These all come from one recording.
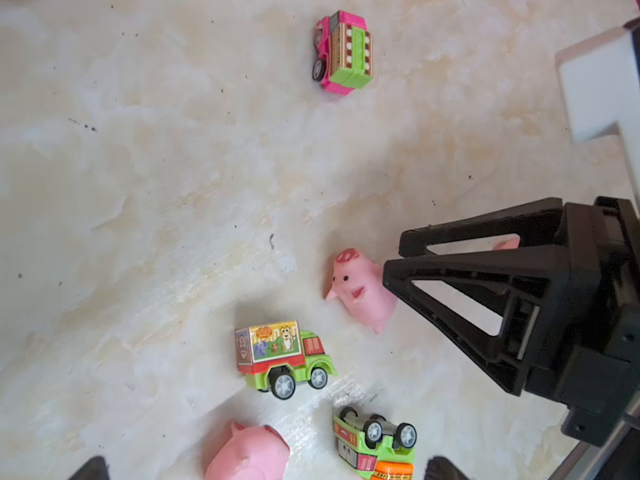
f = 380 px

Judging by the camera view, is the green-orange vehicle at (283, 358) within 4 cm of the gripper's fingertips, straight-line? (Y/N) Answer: N.
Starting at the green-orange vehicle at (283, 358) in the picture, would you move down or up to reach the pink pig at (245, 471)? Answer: Down.
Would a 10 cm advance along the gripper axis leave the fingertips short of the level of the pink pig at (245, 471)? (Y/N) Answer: N.
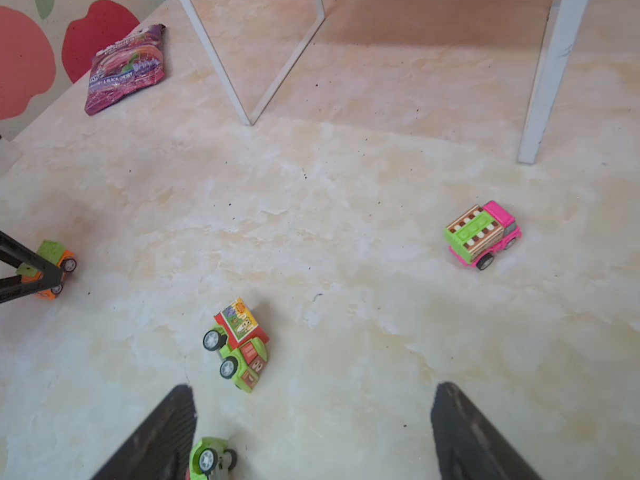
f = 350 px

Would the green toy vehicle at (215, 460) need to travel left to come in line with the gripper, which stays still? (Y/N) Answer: N.
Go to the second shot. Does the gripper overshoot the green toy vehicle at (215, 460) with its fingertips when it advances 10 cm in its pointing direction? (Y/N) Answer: Y.
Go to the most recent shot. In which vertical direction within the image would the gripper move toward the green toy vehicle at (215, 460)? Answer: Down.
